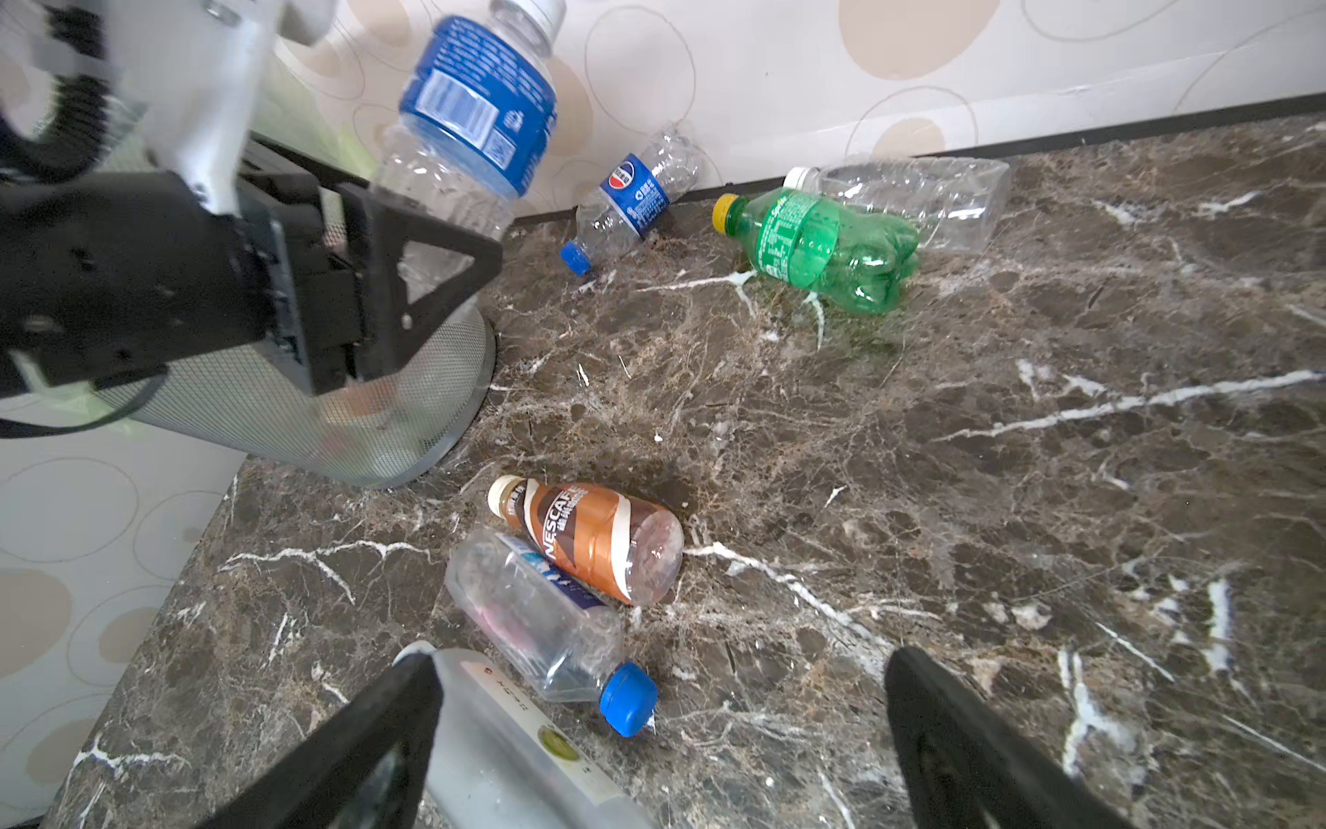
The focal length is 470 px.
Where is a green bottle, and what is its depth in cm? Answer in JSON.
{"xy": [836, 251], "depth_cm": 31.2}
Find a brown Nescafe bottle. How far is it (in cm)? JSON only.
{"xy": [610, 537], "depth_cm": 27.3}
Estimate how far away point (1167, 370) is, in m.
0.259
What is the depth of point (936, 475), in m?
0.282
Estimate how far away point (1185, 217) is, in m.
0.289
